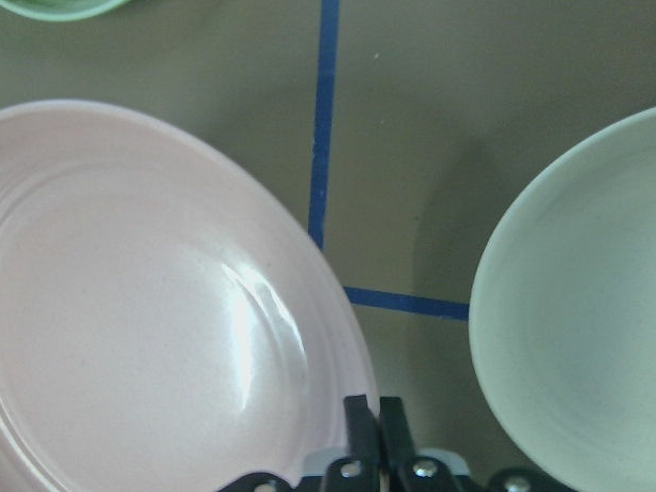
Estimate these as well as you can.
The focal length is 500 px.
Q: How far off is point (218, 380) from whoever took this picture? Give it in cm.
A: 18.4 cm.
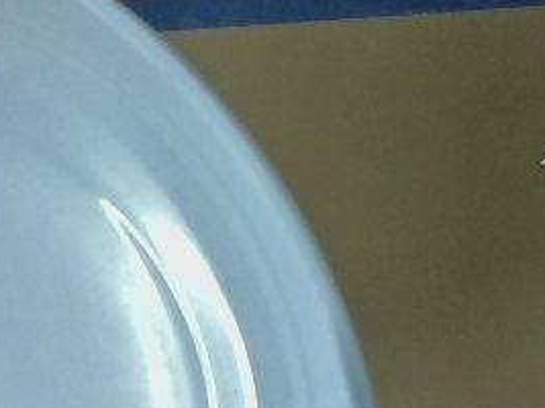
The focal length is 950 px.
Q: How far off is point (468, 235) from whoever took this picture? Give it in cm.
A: 26.0 cm.
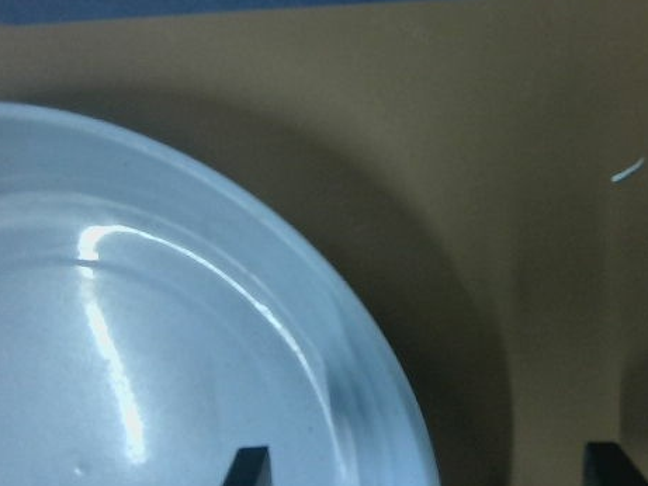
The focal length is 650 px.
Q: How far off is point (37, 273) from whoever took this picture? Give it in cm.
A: 17.2 cm.
